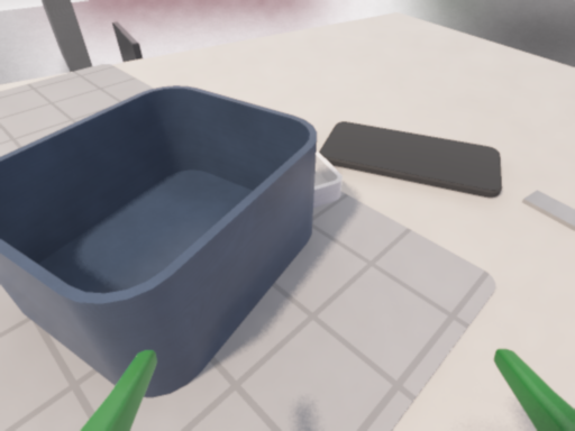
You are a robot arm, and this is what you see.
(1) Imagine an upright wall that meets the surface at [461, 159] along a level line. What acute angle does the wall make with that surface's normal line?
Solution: 0 degrees
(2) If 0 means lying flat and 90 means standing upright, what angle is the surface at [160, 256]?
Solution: 0 degrees
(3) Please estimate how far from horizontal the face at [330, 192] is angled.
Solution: 90 degrees
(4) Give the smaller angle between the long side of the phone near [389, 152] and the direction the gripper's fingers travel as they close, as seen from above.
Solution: 21 degrees
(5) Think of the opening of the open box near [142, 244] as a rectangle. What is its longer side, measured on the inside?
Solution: 16.4 cm
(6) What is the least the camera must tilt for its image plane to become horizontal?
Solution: 49 degrees
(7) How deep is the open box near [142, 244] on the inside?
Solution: 7.5 cm
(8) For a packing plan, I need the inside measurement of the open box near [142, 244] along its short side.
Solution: 13.7 cm
